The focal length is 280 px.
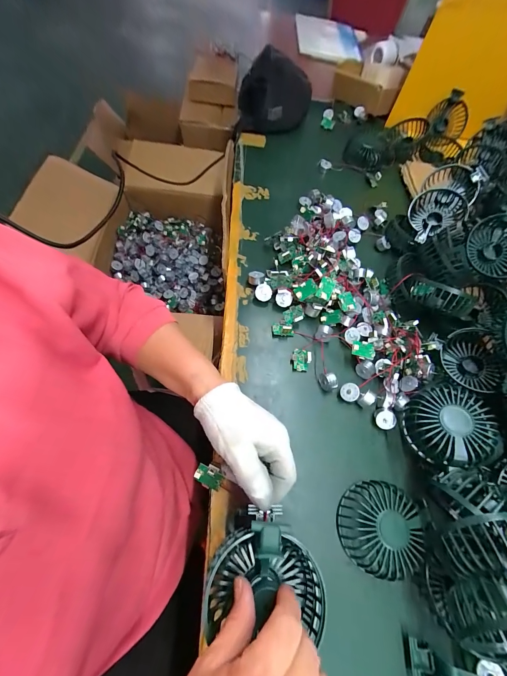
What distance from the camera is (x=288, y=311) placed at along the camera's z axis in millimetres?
396

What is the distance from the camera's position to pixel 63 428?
20.0 cm

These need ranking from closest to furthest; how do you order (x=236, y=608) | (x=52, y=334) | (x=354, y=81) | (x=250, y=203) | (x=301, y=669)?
(x=301, y=669) < (x=236, y=608) < (x=52, y=334) < (x=250, y=203) < (x=354, y=81)

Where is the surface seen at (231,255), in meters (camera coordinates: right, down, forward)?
(-0.033, -0.129, 0.453)

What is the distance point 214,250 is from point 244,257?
270mm

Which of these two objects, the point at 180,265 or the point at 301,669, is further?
the point at 180,265

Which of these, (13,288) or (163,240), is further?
(163,240)

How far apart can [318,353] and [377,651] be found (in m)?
0.306

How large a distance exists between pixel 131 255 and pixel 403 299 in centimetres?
57.7

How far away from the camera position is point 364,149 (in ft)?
1.913

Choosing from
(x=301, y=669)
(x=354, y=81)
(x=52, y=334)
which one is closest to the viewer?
(x=301, y=669)

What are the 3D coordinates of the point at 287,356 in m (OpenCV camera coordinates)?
(0.046, 0.026, 0.376)

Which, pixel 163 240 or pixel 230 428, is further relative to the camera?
pixel 163 240

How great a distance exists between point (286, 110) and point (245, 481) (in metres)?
0.760

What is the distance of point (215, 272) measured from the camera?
667 mm

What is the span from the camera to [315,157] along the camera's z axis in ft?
1.955

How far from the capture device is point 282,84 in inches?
24.52

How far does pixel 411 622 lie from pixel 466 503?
0.134 m

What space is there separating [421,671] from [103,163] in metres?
1.731

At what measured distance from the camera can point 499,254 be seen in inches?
16.24

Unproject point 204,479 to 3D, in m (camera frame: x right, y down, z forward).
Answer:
(-0.050, 0.147, 0.287)

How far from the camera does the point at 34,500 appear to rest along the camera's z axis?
173 mm

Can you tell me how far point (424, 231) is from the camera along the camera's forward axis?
49.8 centimetres
